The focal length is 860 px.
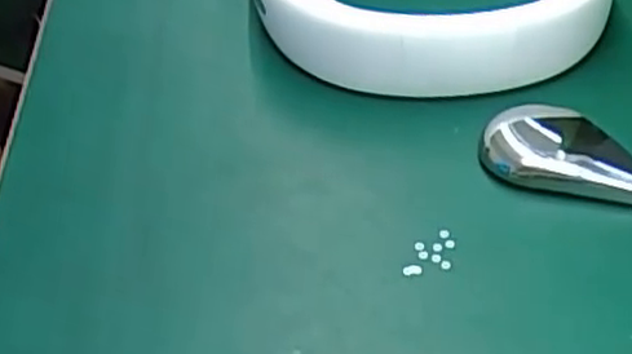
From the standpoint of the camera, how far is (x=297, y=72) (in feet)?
1.449

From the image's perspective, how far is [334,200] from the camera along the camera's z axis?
0.375 m

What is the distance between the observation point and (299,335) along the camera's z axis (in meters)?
0.321

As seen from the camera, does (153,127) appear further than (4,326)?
Yes

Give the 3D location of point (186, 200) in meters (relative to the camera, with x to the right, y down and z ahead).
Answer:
(-0.055, 0.011, 0.382)

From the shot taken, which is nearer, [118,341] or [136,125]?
[118,341]

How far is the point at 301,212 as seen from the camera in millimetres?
373

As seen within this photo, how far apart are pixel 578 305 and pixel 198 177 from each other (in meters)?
0.175

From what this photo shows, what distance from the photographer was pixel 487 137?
0.386 metres

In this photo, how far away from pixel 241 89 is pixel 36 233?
0.412ft

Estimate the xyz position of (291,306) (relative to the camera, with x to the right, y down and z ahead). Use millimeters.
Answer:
(-9, 50, 332)

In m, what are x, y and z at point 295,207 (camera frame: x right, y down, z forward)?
(-0.008, 0.013, 0.375)

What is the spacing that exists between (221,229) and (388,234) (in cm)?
7.0

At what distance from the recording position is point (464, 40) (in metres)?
0.398

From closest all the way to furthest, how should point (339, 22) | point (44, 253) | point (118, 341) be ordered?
point (118, 341)
point (44, 253)
point (339, 22)

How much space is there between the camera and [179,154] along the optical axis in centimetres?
40.7

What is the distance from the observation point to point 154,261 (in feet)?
1.166

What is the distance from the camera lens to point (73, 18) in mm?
492

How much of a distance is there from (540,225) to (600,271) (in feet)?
0.116

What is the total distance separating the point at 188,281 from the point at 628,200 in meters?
0.186

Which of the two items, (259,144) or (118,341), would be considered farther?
(259,144)

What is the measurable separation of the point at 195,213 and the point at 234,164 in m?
0.034

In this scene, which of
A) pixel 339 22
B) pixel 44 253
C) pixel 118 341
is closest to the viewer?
pixel 118 341
